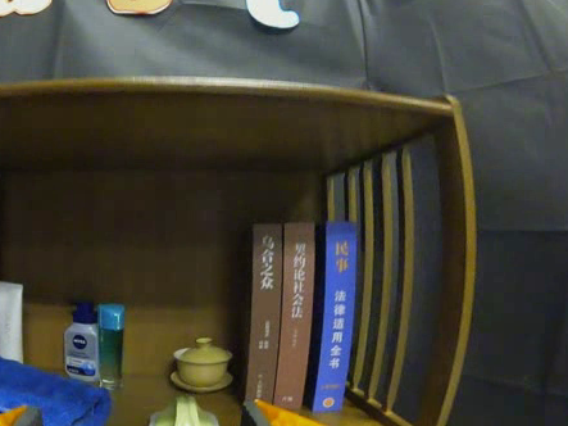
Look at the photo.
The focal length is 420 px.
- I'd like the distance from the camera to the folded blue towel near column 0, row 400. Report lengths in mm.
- Roughly 292 mm from the viewpoint.
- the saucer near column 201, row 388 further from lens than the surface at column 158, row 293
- no
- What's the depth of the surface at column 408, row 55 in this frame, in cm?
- The surface at column 408, row 55 sits about 122.6 cm away.
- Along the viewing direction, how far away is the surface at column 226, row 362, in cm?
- I'd estimate 55.3 cm.
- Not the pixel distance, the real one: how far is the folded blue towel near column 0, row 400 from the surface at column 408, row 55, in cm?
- Just about 139.2 cm.
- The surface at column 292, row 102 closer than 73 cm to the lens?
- yes
